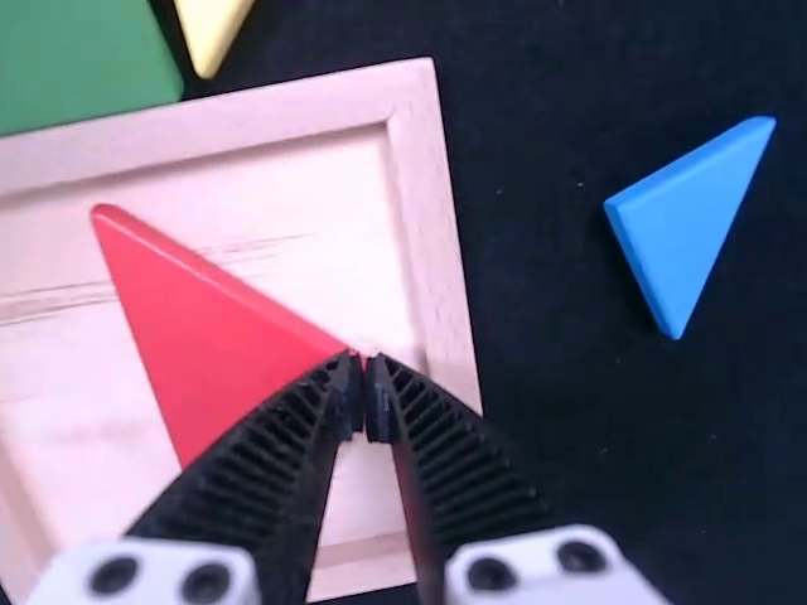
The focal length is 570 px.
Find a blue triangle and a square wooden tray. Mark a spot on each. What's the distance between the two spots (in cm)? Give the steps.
Blue triangle: at (686, 219), depth: about 12.3 cm
Square wooden tray: at (421, 190), depth: about 12.1 cm
Gap across the image: about 5.7 cm
Depth gap = 12.3 - 12.1 = 0.2 cm
Straight-line distance = sqrt(gap across the image^2 + depth gap^2) = sqrt(5.7^2 + 0.2^2) = 5.7 cm
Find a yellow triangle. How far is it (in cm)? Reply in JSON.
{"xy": [214, 25], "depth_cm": 10.6}
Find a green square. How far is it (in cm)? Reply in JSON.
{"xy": [77, 63], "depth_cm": 10.7}
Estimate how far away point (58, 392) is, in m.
0.14
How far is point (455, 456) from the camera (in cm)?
9.8
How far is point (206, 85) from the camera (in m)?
0.11
